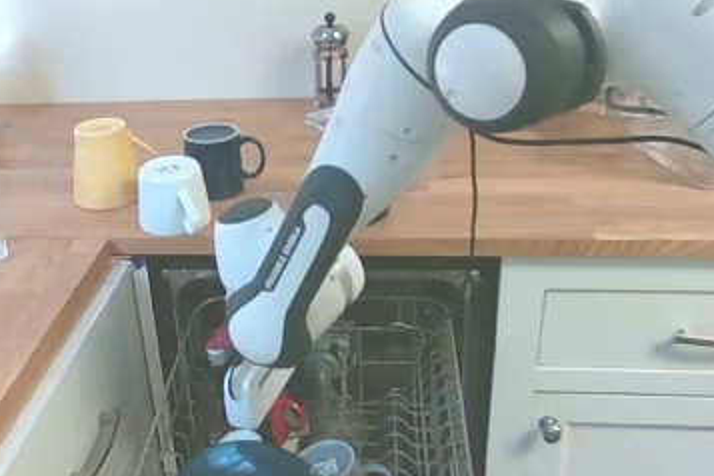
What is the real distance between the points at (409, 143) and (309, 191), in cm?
10.1
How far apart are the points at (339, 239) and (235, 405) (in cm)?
30.8
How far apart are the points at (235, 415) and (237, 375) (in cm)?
5.3
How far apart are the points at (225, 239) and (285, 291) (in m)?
0.147
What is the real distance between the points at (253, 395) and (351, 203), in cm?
33.0
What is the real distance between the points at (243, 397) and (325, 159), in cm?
34.3
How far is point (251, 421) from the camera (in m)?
0.941
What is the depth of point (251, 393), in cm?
93.5
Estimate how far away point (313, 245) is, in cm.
74.9
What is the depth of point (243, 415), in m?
0.940
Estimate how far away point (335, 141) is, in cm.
73.2
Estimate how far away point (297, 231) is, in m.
0.752
